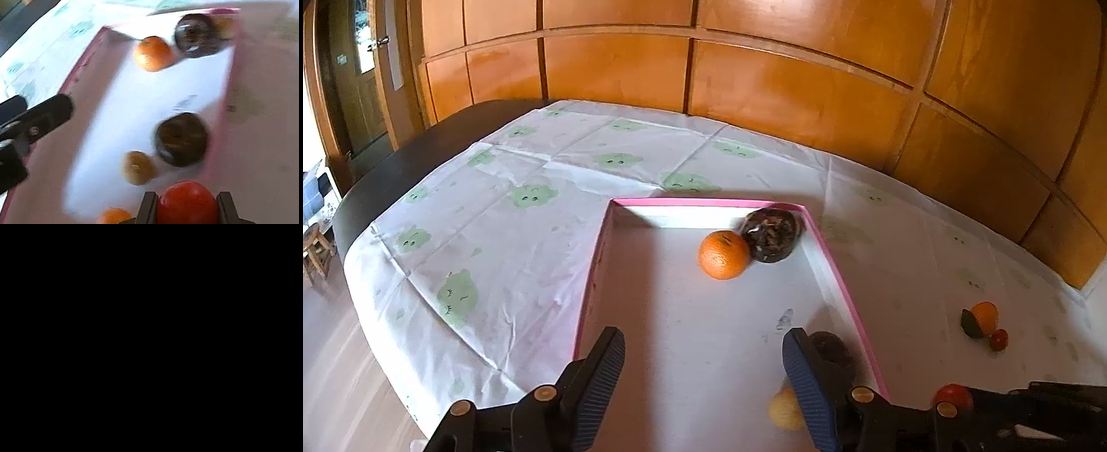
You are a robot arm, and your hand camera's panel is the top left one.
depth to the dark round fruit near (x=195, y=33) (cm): 24
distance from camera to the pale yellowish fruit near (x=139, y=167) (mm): 190
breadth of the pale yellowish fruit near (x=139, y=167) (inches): 1
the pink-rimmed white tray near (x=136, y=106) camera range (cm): 26
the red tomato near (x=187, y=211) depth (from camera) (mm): 103
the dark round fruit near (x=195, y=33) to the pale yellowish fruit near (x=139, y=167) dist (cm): 14
